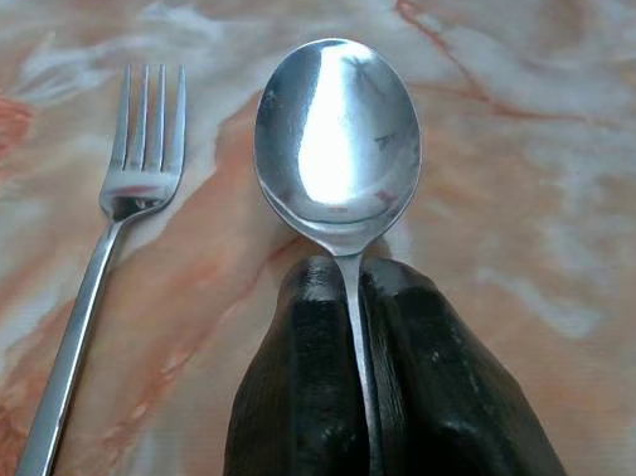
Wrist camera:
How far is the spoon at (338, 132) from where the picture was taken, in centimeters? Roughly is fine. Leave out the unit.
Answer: 13
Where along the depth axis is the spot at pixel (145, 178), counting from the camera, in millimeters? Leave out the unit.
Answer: 145
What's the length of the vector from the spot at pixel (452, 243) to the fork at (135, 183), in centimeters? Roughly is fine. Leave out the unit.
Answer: 9
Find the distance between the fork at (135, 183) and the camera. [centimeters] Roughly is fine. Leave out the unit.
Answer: 14
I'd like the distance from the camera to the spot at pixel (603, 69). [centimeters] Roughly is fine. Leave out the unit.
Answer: 18
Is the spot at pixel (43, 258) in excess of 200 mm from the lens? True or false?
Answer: false
